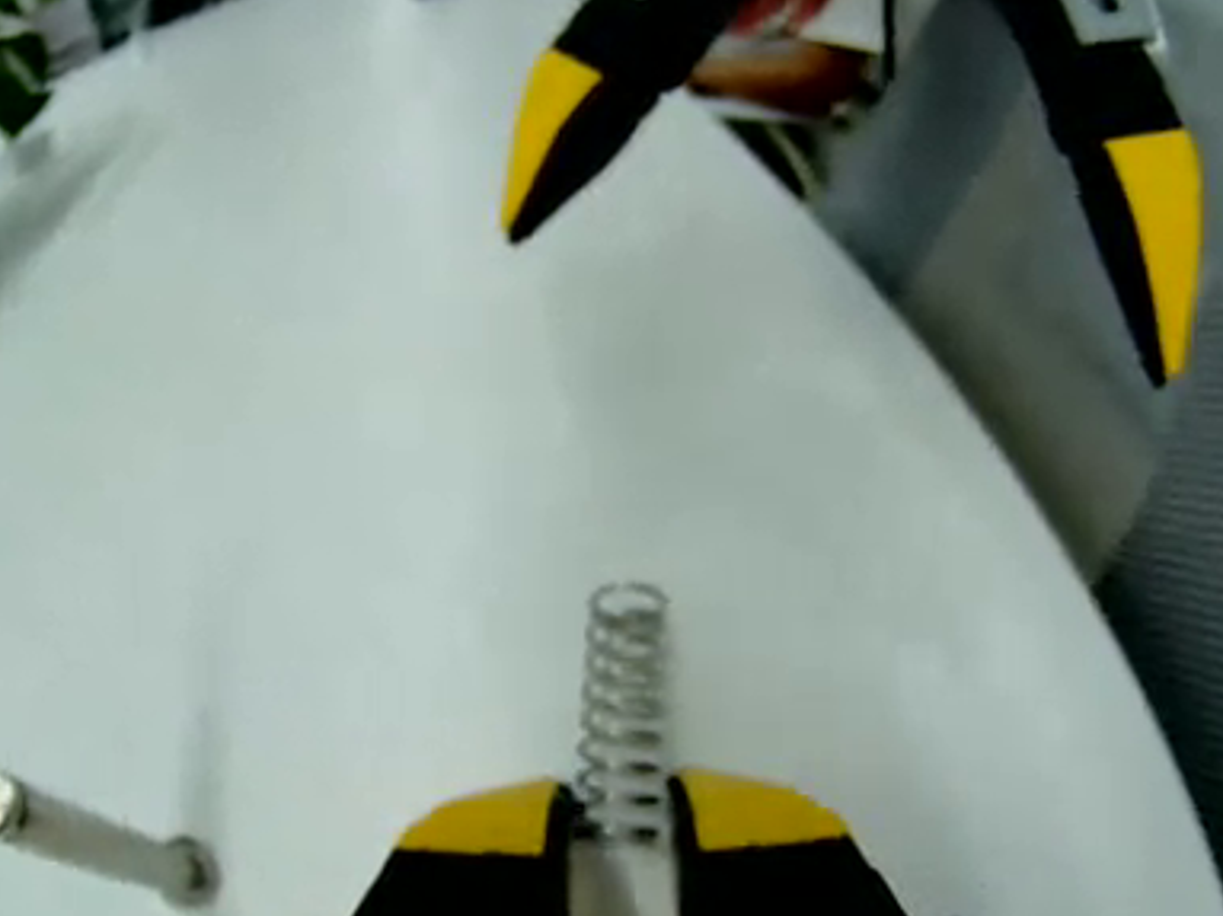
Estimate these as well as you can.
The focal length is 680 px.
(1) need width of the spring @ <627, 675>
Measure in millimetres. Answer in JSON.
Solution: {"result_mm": 17}
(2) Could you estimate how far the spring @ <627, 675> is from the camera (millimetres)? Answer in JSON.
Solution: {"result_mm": 129}
